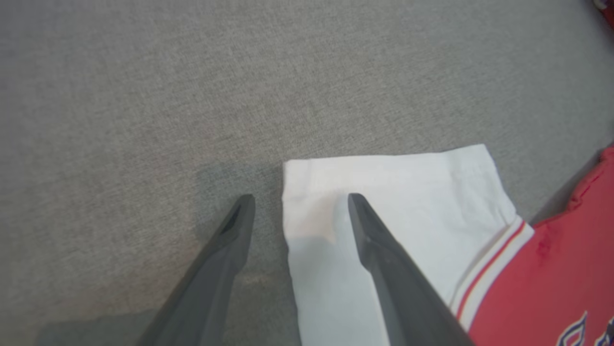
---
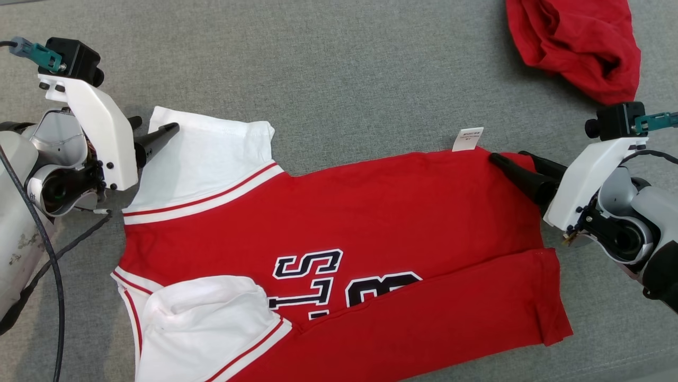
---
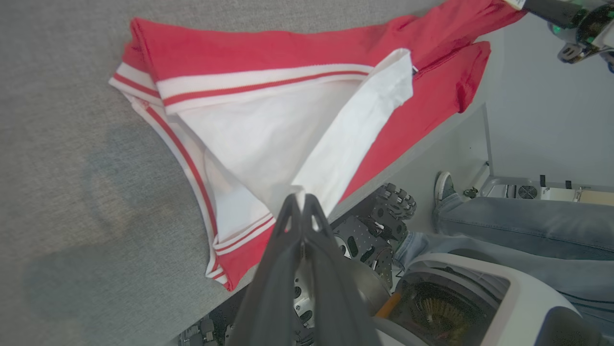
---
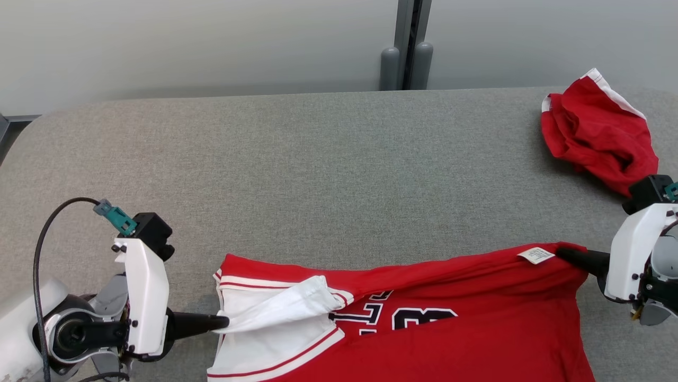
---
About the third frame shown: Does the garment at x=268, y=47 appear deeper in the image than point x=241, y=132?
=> yes
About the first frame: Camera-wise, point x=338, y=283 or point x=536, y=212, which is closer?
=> point x=338, y=283
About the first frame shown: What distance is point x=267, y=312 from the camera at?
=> 10.1 centimetres
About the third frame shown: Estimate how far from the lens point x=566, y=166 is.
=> 93.1 centimetres
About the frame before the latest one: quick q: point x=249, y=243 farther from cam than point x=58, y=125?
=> yes
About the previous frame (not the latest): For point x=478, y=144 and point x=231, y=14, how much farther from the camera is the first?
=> 100.2 centimetres
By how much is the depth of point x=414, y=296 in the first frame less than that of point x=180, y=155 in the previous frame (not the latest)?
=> 9.3 centimetres
